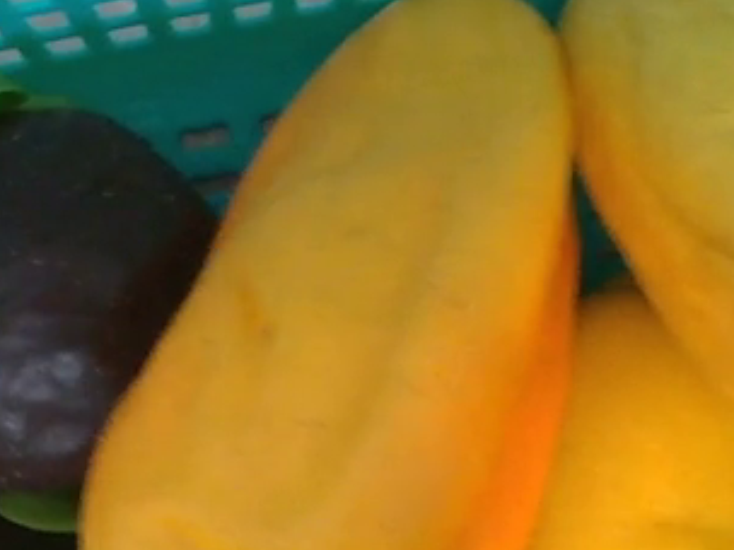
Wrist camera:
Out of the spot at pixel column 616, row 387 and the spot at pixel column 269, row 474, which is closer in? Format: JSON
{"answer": "spot at pixel column 269, row 474"}
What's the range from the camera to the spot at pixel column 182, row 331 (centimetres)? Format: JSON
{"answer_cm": 11.4}
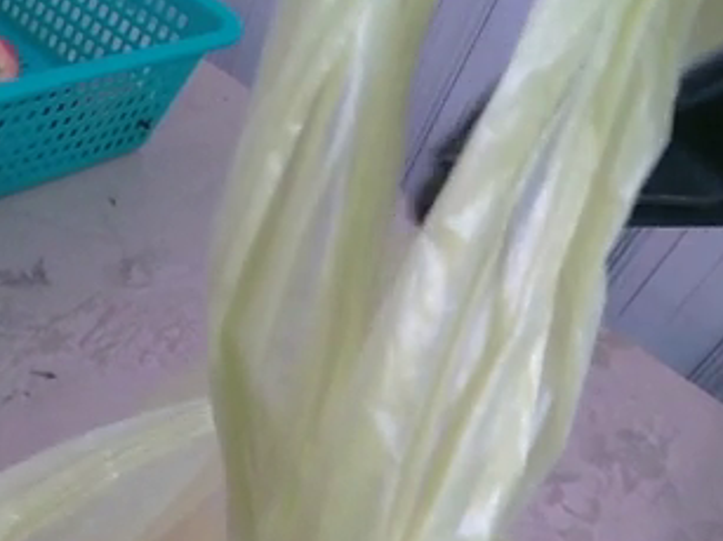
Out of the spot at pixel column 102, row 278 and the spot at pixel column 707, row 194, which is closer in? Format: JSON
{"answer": "spot at pixel column 707, row 194"}
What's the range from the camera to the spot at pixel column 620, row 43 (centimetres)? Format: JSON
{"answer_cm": 8.0}
